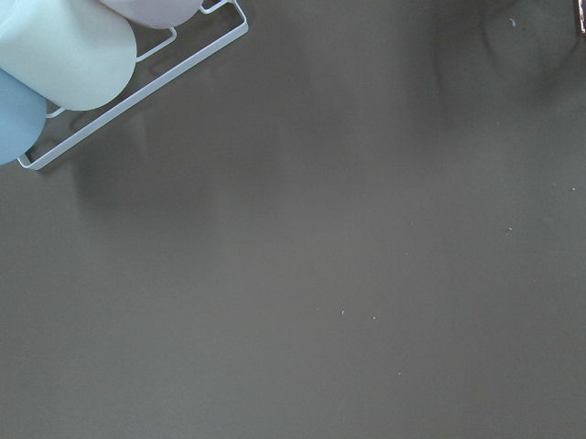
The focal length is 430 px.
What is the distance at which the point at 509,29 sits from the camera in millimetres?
360

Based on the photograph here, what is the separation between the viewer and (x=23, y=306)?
0.37 metres

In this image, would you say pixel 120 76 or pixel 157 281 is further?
pixel 157 281

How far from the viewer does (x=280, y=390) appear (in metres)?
0.36

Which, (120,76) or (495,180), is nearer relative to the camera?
(120,76)

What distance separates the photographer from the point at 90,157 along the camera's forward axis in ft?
1.22

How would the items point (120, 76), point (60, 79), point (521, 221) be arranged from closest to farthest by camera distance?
1. point (60, 79)
2. point (120, 76)
3. point (521, 221)

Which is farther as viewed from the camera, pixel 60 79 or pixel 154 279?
pixel 154 279

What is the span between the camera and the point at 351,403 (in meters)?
0.36

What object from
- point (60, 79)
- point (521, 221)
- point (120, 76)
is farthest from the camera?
point (521, 221)

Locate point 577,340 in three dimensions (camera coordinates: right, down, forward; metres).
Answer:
(0.239, 0.100, 0.356)

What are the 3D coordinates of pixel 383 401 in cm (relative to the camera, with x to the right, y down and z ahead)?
(7.6, 15.2, 36.1)

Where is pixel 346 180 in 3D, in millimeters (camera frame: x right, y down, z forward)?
(45, -35, 364)

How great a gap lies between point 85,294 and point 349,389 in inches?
9.52

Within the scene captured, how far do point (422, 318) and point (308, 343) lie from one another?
99 mm

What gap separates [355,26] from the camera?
0.36 metres

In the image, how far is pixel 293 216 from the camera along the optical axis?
0.36 m

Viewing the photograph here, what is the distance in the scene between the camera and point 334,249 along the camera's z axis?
364 mm

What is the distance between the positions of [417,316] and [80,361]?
294 mm

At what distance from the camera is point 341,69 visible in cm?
36.5

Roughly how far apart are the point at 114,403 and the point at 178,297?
0.11 metres

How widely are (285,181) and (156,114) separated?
12.7 cm

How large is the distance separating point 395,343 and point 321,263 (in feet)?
0.30
